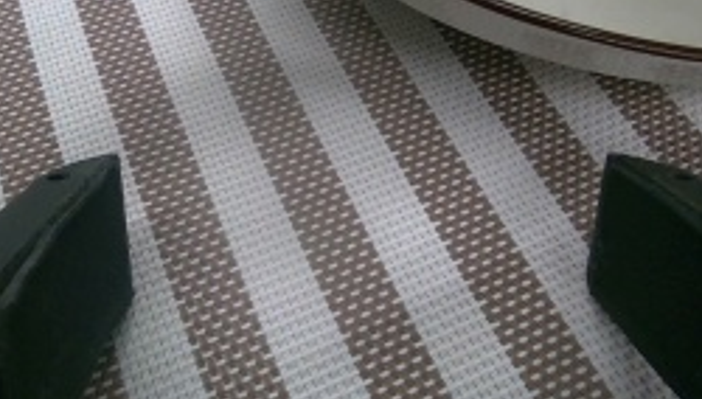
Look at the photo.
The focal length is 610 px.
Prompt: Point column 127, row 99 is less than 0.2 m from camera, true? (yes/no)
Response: Yes.

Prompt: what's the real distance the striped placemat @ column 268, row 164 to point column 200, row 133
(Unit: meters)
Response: 0.015 m.

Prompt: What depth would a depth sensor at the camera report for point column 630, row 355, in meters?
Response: 0.103 m.

